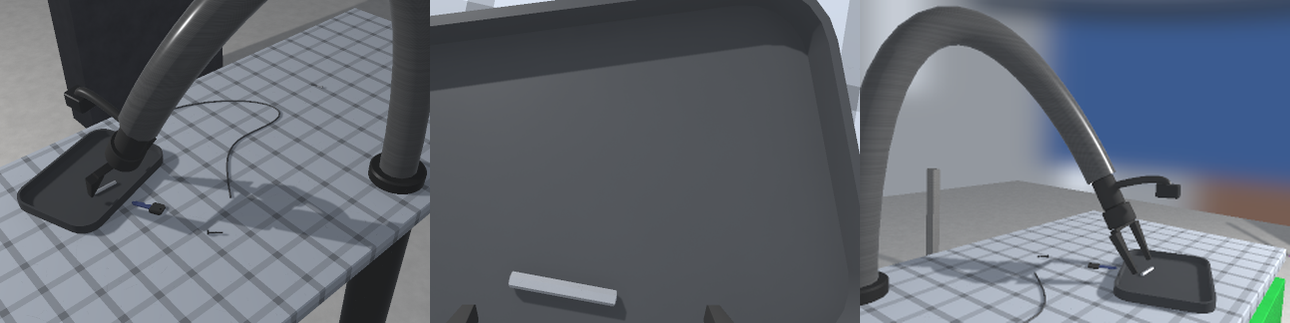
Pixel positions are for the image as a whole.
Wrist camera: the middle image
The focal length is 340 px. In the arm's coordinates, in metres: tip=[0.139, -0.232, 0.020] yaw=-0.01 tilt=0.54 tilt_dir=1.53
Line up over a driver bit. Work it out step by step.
Driver bit: at (563, 288)
Going straight down, the gripper lands at: (591, 302)
Gap right in the picture ≈ -0.012 m
Gap up in the picture ≈ 0.007 m
Picture right, in the arm's axes = (cos(yaw), sin(yaw)) = (cos(-0.01), sin(-0.01)) = (1.000, -0.010)
Picture up, in the arm's axes = (-sin(yaw), cos(yaw)) = (0.010, 1.000)
Move = gap right × picture right + gap up × picture up = -0.012 × (1.000, -0.010) + 0.007 × (0.010, 1.000) = (-0.012, 0.007) m
New position = tip + move = (0.139, -0.232) + (-0.012, 0.007) = (0.127, -0.225) m
Length of the move = √((-0.012)² + 0.007²) = 0.014 m
Lined up to begin with (within 0.02 m)? 0.014 < 0.02, so yes
